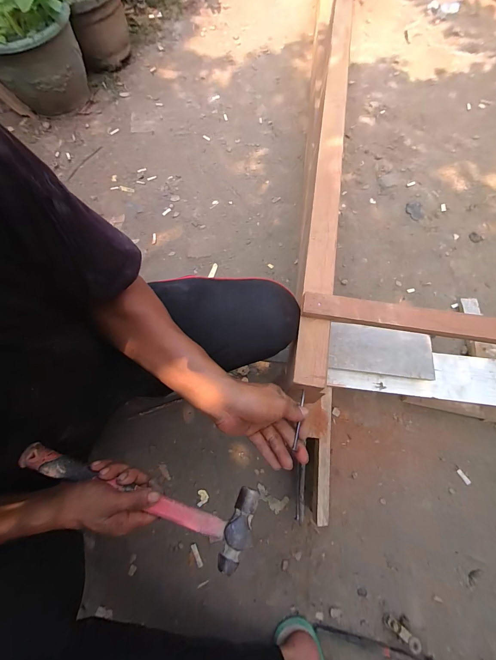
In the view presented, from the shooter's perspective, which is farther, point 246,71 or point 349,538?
point 246,71

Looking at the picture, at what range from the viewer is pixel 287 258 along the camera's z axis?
83.7cm

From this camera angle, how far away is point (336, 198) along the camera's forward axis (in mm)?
527

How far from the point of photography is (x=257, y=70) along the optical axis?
3.763 feet

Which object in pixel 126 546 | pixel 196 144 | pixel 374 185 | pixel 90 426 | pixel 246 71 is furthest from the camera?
pixel 246 71

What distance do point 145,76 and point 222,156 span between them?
0.523m

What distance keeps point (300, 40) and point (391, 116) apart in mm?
547

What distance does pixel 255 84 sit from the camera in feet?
3.651

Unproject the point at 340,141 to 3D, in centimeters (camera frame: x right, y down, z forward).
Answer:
(18.4, -37.6, 57.8)

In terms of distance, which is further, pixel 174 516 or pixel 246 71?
pixel 246 71

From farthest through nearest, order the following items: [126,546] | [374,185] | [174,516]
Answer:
[374,185] > [126,546] > [174,516]

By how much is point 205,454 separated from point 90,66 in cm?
142.0

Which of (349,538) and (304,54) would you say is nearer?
(349,538)

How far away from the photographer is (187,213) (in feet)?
2.953

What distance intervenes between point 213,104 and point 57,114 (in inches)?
21.74

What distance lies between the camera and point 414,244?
818 mm

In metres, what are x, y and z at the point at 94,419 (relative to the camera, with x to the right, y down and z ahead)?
(-0.236, 0.139, 0.446)

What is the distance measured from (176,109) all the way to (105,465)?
1207 millimetres

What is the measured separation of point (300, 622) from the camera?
1.754 ft

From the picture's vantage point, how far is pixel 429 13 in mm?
1208

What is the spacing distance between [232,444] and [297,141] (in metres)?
1.005

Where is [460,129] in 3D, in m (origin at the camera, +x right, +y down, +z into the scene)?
(0.722, -0.680, 0.981)

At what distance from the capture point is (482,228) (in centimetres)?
82.7
